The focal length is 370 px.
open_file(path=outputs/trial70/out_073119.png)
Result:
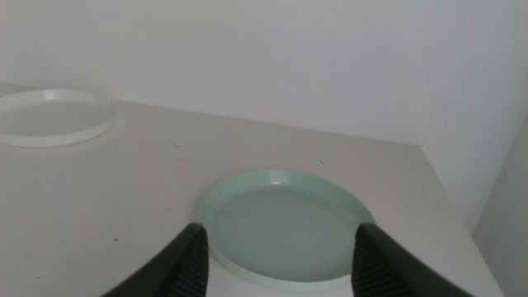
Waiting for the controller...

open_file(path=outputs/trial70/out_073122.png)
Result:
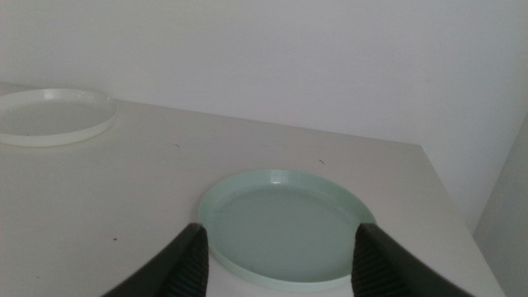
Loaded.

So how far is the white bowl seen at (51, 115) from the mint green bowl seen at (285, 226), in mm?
403
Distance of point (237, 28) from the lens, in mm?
591
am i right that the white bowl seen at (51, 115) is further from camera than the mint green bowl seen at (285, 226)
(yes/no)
yes
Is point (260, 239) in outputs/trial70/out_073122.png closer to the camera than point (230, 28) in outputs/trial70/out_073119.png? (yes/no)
yes
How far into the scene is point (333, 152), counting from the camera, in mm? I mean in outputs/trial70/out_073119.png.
587
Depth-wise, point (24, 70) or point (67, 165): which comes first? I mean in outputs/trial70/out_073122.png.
point (67, 165)
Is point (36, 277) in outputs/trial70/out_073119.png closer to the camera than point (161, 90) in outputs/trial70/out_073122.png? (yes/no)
yes
